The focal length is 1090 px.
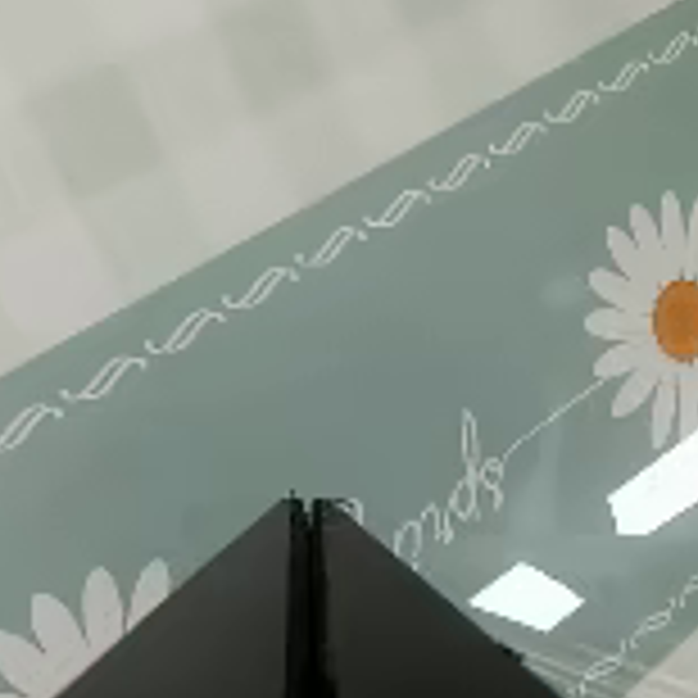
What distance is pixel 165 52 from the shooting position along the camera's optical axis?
38.9 cm

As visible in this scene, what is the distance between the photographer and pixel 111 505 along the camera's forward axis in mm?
377

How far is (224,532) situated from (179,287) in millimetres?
91

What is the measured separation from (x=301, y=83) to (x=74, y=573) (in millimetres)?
199

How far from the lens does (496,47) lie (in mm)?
461

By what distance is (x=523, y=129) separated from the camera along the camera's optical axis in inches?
18.47

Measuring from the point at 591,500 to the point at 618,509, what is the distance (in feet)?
0.056

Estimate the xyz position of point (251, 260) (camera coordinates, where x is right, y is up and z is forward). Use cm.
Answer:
(-3.6, 3.3, 40.5)

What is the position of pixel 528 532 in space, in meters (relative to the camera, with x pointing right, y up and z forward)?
(0.077, -0.079, 0.467)

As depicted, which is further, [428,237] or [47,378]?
[428,237]

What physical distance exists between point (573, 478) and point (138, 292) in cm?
21.3

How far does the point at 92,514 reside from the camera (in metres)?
0.374

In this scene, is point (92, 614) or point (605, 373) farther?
point (605, 373)

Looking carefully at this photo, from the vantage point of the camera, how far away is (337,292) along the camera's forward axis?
16.65 inches

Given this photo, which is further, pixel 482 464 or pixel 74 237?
pixel 482 464

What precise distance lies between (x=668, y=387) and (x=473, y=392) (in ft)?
0.366

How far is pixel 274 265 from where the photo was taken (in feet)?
1.344

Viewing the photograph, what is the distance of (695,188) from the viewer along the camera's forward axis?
1.707 ft

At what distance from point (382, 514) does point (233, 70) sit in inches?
7.08

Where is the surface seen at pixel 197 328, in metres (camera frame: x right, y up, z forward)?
(-0.055, 0.007, 0.394)

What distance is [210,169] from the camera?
0.397 meters
